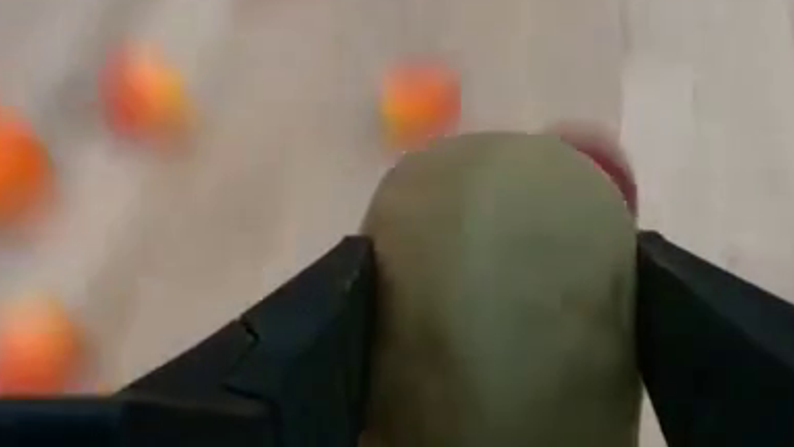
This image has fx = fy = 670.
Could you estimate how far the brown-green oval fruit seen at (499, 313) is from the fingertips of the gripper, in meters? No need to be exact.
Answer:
0.02 m
